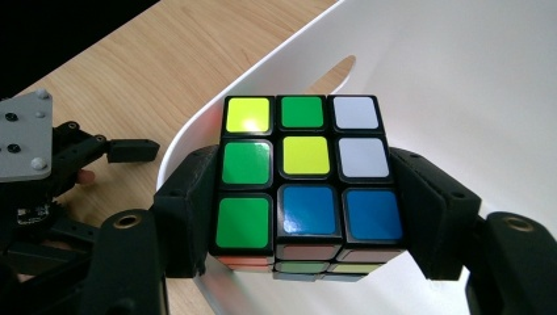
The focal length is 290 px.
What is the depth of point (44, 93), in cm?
16.2
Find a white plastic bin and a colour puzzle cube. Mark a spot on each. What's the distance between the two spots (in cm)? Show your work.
White plastic bin: pixel (455, 64), depth ≈ 16.8 cm
Colour puzzle cube: pixel (308, 226), depth ≈ 8.2 cm
Offset in the image plane ≈ 12.2 cm
Depth offset = 16.8 - 8.2 = 8.6 cm
Total distance = sqrt(offset in the image plane^2 + depth offset^2) = sqrt(12.2^2 + 8.6^2) = 14.9 cm
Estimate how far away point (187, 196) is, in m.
0.07
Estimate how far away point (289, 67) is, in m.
0.13
